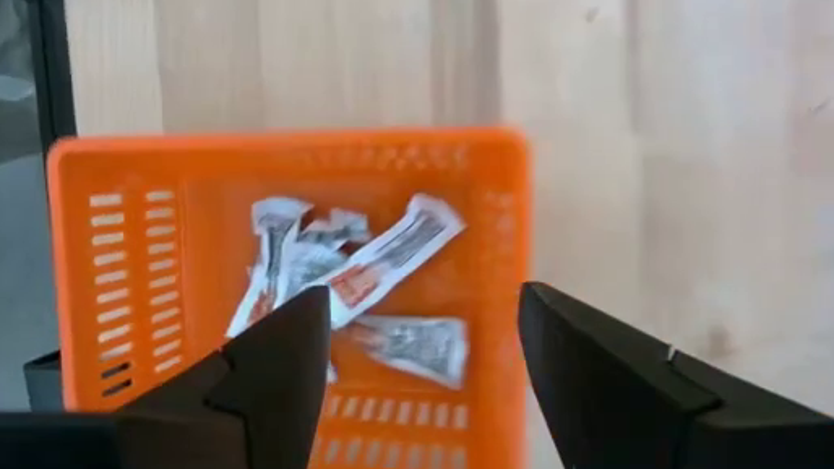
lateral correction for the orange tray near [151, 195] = left
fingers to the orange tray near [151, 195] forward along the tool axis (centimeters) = 10.2
